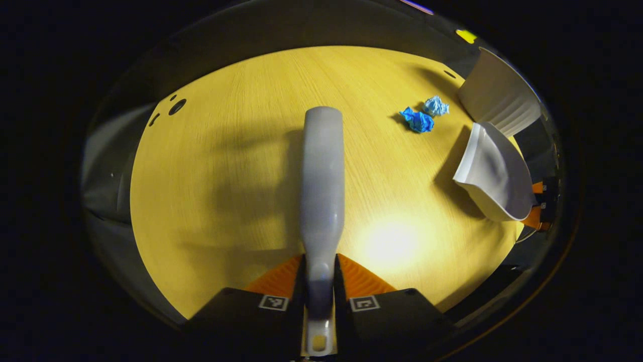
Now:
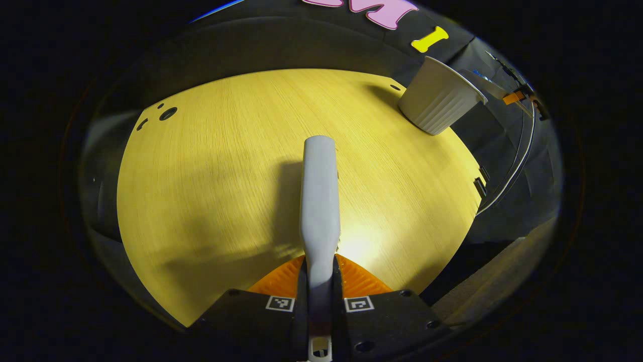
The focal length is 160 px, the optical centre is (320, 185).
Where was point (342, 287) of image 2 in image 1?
on the gripper
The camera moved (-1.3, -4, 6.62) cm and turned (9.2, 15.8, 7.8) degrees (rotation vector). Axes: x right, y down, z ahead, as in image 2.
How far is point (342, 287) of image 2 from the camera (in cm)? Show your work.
In image 1: it moves with the camera, so can't triangulate
Estimated depth: about 9.2 cm
